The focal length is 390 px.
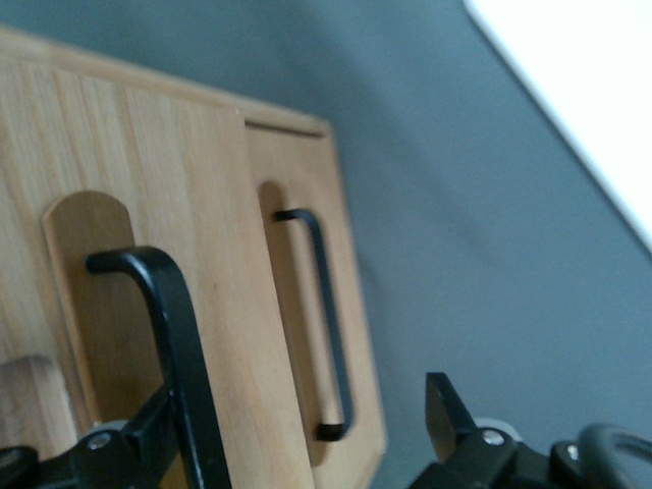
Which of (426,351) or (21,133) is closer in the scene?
(21,133)

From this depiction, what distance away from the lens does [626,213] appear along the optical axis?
28.7 cm

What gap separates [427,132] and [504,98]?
64mm

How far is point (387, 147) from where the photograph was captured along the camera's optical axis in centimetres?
35.2

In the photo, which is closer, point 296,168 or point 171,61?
point 296,168

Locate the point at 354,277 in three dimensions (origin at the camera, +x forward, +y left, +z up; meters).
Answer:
(0.381, -0.023, -0.031)

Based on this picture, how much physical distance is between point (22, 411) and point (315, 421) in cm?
19.3

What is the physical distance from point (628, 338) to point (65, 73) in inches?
15.41

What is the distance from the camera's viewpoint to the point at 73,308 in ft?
0.43

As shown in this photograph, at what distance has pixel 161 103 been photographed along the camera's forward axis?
176 mm

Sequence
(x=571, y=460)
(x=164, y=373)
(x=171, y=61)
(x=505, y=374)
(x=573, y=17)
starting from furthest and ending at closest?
(x=171, y=61) → (x=505, y=374) → (x=573, y=17) → (x=164, y=373) → (x=571, y=460)

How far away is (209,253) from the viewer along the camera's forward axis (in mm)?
191

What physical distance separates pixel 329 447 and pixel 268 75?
0.34m

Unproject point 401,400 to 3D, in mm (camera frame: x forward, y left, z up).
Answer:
(398, -72, -158)

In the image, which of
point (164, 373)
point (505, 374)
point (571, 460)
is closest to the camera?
point (571, 460)

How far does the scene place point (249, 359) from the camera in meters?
0.20

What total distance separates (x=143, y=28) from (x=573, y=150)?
0.45 metres

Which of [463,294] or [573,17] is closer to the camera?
[573,17]

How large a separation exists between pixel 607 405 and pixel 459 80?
0.29 meters

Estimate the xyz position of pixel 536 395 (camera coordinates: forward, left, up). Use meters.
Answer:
(0.341, -0.180, -0.132)

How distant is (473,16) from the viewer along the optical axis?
30.2cm

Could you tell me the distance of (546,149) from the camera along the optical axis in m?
0.30

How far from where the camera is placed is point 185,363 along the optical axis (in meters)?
0.12
